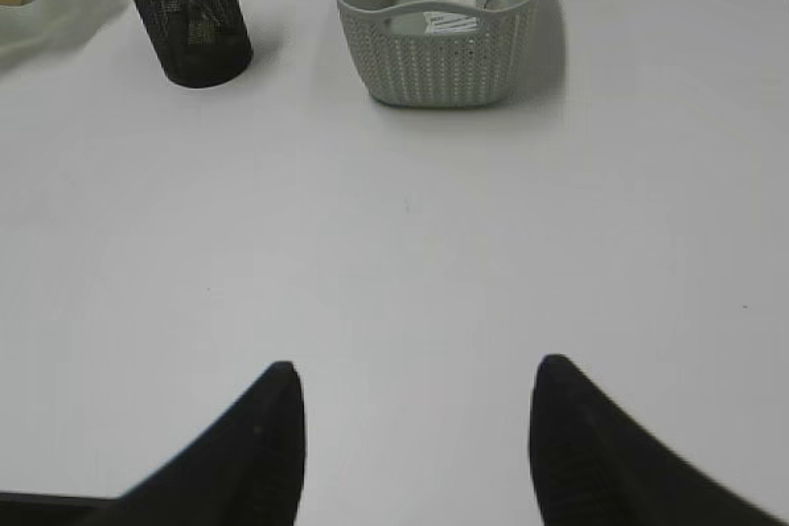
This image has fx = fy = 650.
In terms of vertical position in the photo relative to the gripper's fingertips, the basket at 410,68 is further up.
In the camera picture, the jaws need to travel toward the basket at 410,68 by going up.
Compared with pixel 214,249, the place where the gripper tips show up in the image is lower.
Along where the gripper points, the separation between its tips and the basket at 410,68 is 40.4 centimetres.
